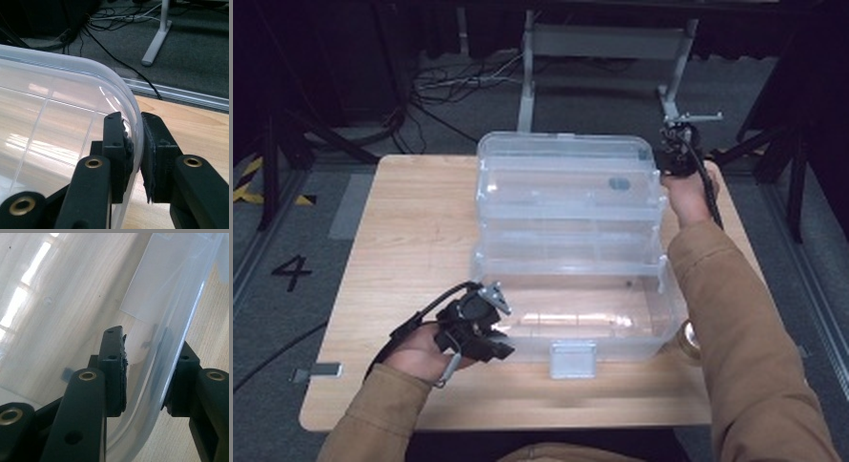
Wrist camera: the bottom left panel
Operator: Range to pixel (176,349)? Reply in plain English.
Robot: Roughly 0.080 metres.
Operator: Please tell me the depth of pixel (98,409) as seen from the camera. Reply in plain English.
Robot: I'd estimate 0.061 metres.
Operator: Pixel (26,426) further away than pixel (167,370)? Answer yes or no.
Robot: no
